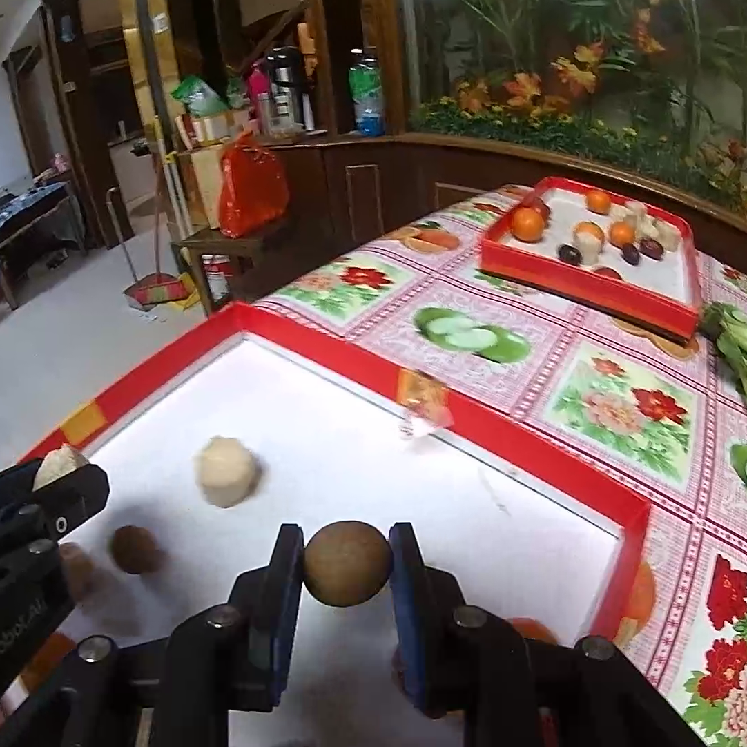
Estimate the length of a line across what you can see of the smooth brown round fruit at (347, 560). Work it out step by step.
Actual size ≈ 2.3 cm
Opposite edges: (347, 520), (347, 607)
Size in pixels = 607 - 520 = 87 px
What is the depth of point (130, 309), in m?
2.026
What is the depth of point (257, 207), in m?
1.225
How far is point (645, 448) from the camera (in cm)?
19.5
